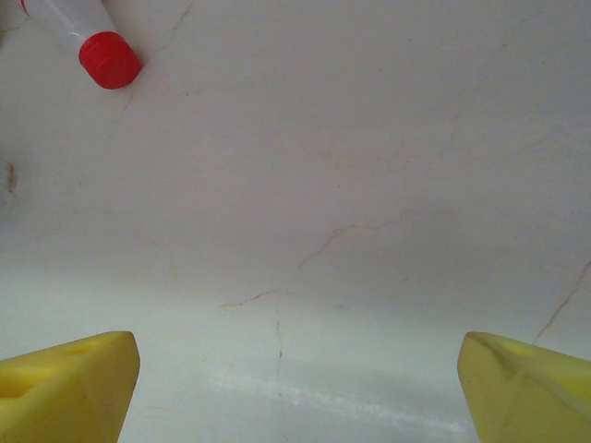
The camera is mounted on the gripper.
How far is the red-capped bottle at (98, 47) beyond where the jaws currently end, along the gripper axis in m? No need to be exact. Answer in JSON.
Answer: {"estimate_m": 0.16}
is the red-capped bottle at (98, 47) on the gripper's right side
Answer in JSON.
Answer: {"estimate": false}
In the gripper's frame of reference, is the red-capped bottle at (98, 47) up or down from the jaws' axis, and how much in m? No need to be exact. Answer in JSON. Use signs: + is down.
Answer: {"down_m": -0.07}
